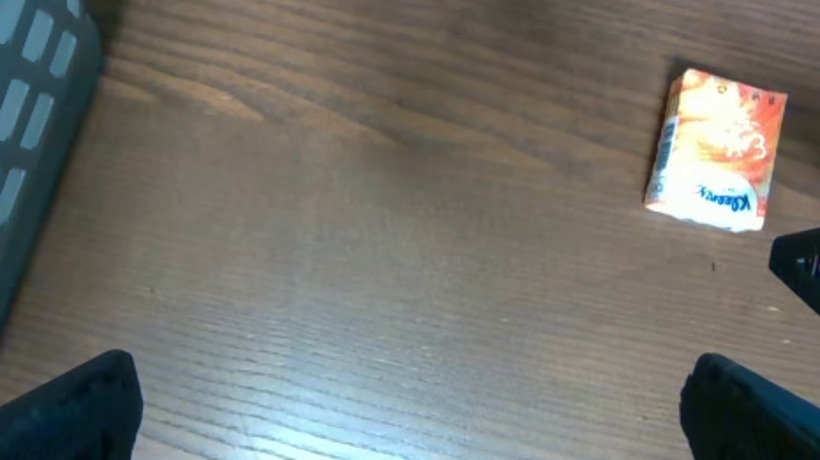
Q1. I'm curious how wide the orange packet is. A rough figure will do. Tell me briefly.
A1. That'd be about 6 centimeters.

